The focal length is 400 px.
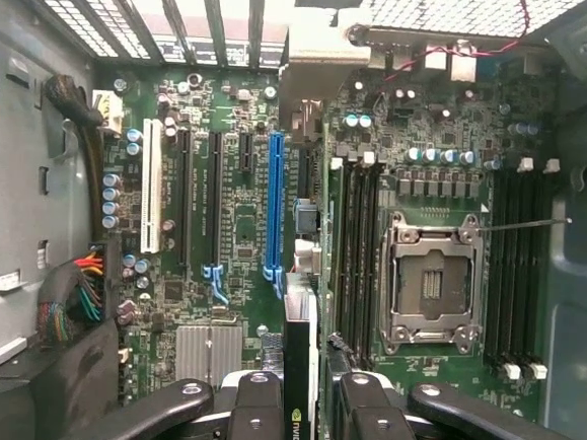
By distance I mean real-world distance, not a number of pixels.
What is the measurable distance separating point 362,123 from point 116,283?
196mm

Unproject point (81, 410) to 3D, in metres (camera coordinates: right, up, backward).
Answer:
(-0.105, -0.095, -0.193)

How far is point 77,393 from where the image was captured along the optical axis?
189mm

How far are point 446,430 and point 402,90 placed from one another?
23.6 cm

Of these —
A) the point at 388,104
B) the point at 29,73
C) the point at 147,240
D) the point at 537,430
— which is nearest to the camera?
the point at 537,430

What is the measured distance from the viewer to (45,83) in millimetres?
201

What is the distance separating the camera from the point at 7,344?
17.3cm

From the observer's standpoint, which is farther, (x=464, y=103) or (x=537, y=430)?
(x=464, y=103)

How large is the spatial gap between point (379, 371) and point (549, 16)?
0.806 feet

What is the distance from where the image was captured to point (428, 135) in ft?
0.94

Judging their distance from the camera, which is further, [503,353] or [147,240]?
[503,353]

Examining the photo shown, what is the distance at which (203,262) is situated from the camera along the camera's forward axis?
0.888 feet

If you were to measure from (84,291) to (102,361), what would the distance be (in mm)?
41

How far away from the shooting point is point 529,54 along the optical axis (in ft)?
0.88

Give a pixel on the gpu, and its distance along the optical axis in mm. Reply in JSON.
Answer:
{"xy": [296, 367], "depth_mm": 123}

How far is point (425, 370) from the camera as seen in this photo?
0.959ft

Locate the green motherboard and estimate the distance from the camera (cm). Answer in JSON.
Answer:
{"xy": [234, 239], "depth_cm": 27.4}

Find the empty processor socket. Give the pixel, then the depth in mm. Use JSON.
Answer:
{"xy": [437, 280], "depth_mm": 290}

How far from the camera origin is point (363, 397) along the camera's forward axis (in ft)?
0.32

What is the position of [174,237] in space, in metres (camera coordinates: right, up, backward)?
(-0.080, -0.012, -0.268)
